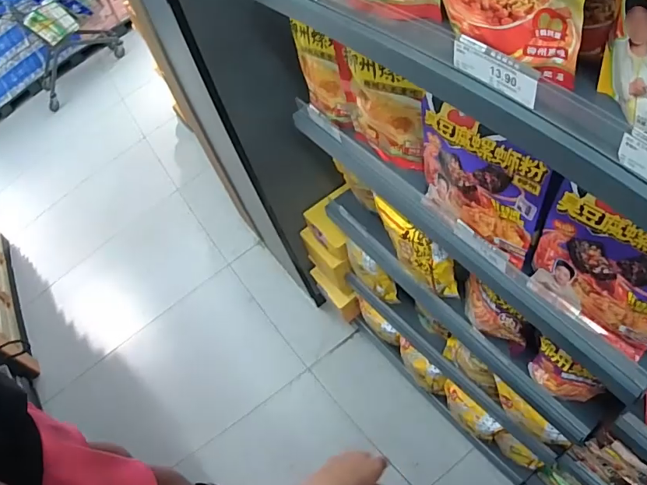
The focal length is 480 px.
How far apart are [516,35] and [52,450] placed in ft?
3.297

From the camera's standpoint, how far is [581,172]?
37.7cm

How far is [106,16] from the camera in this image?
3.674 meters

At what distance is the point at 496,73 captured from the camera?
1.311 ft

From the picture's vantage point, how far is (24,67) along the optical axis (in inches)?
136.55

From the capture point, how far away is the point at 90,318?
2108 mm

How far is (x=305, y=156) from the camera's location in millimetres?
1268

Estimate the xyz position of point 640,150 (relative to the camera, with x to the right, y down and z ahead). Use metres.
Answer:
(0.245, -0.068, 0.306)

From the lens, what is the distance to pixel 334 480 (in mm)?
538

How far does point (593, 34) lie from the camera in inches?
14.38

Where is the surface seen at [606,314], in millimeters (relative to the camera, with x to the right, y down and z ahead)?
(348, 98, 514)

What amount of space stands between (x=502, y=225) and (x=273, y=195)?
2.606 ft

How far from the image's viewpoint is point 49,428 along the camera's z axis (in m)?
0.791

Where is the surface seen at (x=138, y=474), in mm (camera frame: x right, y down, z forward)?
(-450, 558, 983)
